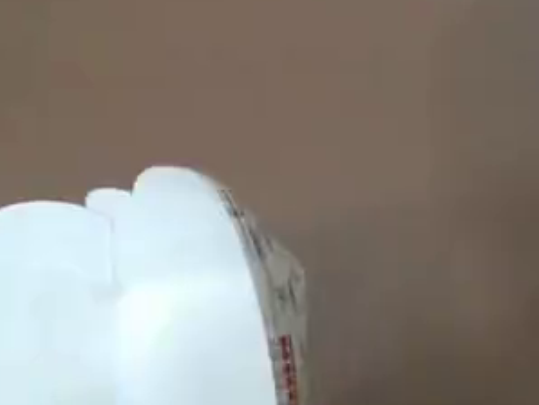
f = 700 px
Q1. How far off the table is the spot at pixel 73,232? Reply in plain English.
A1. It's 15.2 cm up.

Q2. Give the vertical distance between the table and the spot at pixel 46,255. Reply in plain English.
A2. It's 15.8 cm up.

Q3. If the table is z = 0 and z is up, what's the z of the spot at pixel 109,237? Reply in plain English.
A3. Its height is 14.9 cm.

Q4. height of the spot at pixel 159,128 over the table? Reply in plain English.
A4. It's 0.0 cm up.

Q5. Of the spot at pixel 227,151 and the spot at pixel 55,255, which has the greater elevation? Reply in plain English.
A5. The spot at pixel 55,255 is higher.

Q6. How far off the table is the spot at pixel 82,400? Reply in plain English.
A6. It's 16.6 cm up.

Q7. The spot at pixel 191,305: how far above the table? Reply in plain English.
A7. Its height is 15.1 cm.

